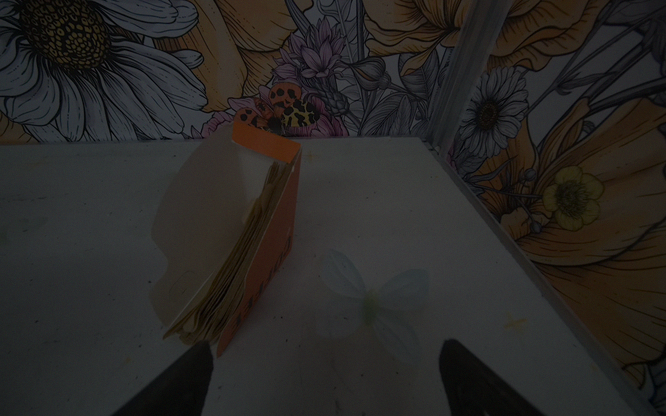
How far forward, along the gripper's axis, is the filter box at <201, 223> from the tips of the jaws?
around 94 mm

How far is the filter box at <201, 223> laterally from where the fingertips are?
91 mm to the left

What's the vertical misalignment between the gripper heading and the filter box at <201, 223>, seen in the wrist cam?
7 mm up

